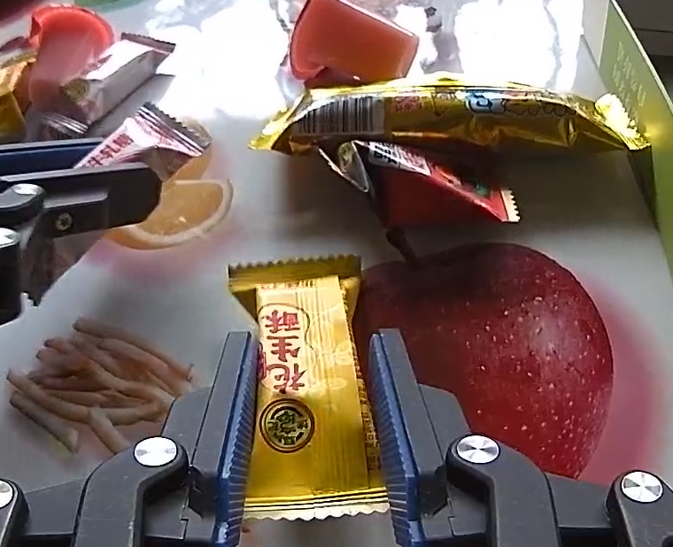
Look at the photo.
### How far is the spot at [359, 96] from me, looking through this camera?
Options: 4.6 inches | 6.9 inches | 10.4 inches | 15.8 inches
6.9 inches

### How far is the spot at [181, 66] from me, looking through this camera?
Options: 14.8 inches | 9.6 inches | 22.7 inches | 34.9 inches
9.6 inches

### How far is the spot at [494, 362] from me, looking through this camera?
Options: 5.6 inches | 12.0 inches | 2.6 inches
5.6 inches

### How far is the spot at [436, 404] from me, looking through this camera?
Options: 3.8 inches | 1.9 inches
3.8 inches

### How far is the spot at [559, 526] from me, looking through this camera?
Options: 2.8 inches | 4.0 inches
2.8 inches

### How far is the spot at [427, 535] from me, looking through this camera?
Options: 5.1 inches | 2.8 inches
2.8 inches

